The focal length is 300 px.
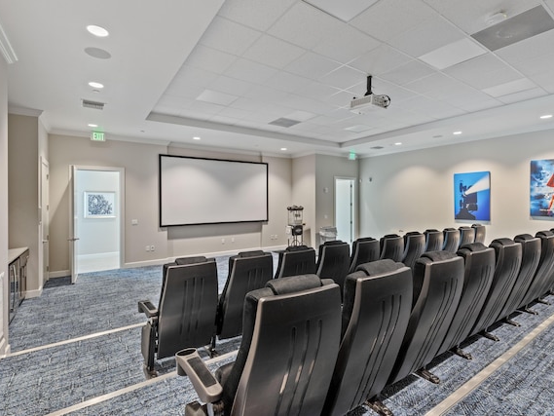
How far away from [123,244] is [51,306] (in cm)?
243

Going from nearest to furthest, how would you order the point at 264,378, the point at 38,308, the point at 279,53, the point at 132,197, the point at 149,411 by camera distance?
1. the point at 264,378
2. the point at 149,411
3. the point at 279,53
4. the point at 38,308
5. the point at 132,197

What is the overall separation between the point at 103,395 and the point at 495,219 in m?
7.51

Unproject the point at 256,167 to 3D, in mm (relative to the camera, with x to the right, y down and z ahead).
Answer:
(-567, -1148, 8569)

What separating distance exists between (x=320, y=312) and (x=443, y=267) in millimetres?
1033

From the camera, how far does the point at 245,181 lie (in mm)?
8372

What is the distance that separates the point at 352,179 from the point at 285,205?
7.49 feet

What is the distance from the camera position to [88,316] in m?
3.90

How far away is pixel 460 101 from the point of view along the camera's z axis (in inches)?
187

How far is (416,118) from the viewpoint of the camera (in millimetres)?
5695

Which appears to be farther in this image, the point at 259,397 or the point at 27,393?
the point at 27,393

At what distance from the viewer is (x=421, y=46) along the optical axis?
3.07 m

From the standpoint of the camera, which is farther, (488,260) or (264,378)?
(488,260)

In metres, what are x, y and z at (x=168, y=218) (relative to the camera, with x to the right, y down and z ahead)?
(-2.55, 0.25, 7.26)

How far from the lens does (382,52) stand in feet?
10.5

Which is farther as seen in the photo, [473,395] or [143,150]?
[143,150]

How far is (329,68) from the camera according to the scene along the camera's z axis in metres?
3.62

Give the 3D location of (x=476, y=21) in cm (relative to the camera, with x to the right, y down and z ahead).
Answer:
(177, -165, 266)

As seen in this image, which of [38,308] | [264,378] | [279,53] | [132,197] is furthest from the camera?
[132,197]

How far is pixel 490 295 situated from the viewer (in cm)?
257

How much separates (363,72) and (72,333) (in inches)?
176

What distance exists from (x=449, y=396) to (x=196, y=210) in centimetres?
653

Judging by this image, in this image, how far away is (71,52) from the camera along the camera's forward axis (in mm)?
2971
